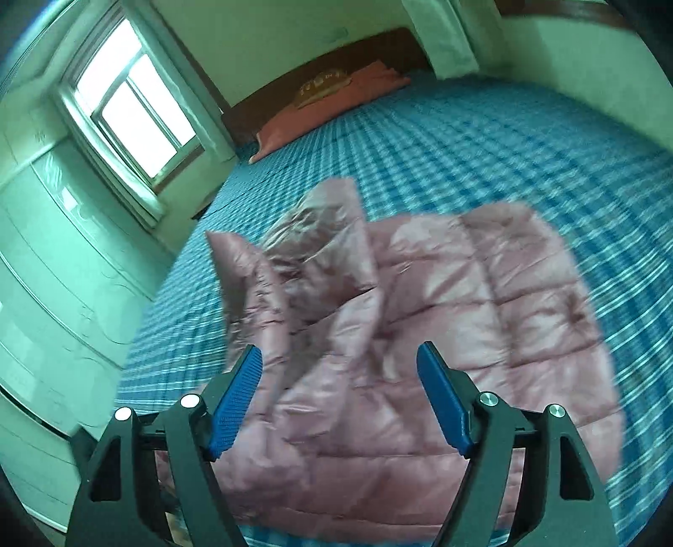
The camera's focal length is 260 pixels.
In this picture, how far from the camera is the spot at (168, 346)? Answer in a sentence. It's roughly 0.480 m from the lens.
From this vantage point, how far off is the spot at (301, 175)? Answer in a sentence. It's 0.710 m away.
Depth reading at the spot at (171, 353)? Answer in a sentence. It's about 0.456 m away.
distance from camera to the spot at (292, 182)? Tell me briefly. Somewhere near 0.700 m.
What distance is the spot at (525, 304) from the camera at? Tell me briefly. 0.172 m or so.
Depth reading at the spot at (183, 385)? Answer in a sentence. The spot at (183, 385) sits about 0.373 m away.
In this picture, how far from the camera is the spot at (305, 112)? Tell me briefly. Roughly 1.129 m from the viewpoint.
